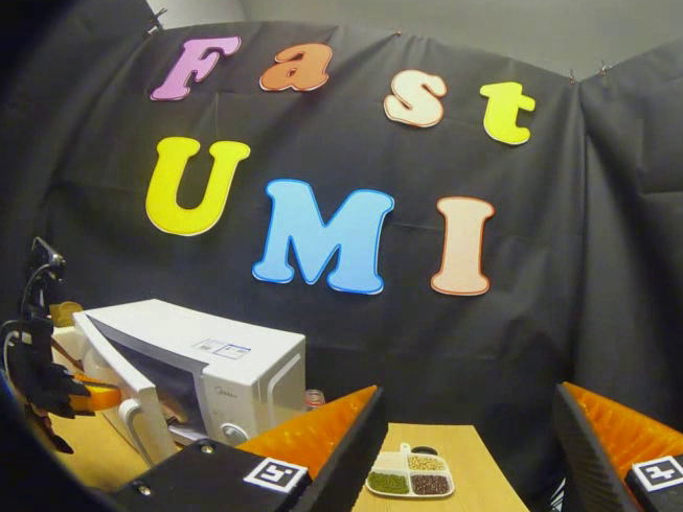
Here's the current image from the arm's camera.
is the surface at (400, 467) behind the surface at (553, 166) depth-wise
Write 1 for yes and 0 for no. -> 0
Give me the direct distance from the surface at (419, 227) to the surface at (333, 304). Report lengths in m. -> 0.320
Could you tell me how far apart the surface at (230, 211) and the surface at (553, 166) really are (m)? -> 0.915
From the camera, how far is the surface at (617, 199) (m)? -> 0.590
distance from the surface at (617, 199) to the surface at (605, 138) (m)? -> 0.215
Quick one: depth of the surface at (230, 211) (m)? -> 0.907
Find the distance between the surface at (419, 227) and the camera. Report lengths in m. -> 0.852
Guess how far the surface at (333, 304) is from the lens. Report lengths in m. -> 0.870
